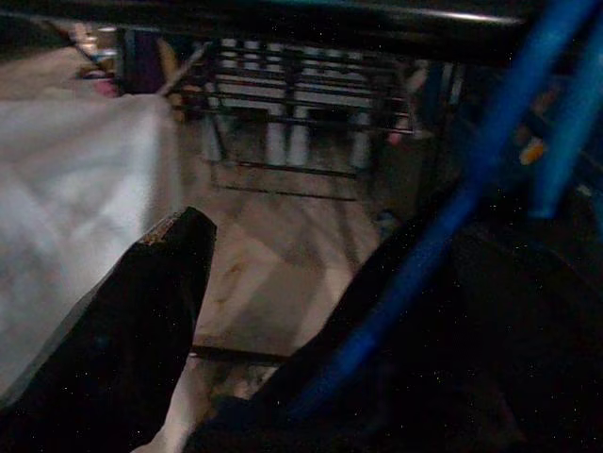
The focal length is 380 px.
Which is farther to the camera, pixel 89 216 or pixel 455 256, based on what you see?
pixel 89 216

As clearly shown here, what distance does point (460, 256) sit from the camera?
8.6 cm

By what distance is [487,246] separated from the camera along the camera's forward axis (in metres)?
0.08

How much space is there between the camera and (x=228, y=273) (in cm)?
104.1

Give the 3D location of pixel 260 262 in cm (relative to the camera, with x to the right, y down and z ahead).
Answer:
(-11.2, 11.7, 108.0)

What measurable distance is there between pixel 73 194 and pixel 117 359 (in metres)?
0.20

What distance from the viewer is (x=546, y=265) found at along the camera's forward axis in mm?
69

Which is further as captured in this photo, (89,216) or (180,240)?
(89,216)

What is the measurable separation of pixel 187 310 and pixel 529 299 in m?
0.07

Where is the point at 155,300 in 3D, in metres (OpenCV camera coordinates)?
(-0.025, 0.014, 0.067)

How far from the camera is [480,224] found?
0.274 feet

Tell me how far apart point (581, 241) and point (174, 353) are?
82mm

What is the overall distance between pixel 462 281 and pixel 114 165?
226mm

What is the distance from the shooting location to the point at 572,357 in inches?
2.39

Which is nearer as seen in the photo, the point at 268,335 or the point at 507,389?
the point at 507,389

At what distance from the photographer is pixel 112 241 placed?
0.23m

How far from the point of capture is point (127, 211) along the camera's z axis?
23.3cm

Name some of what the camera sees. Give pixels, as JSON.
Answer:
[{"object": "blue hanger", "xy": [443, 244]}]
